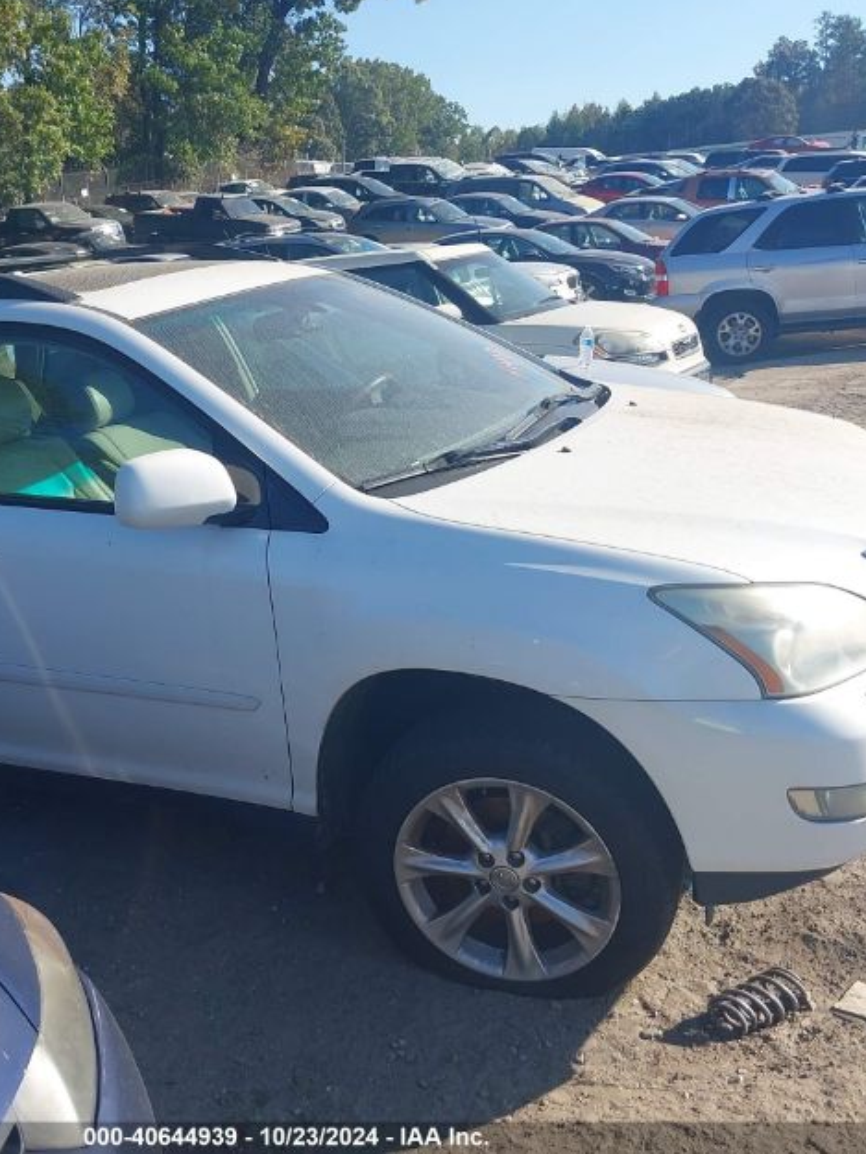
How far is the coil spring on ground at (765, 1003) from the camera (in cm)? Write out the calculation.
Edges: (707, 1024), (804, 983)
Real size ≈ 25.9 cm
Size in pixels = √((804 - 707)² + (1024 - 983)²) = 105 px
Focal length ≈ 1400 px
Distance = focal length · real size / size in pixels = 1400 · 25.9 / 105 = 345.3 cm
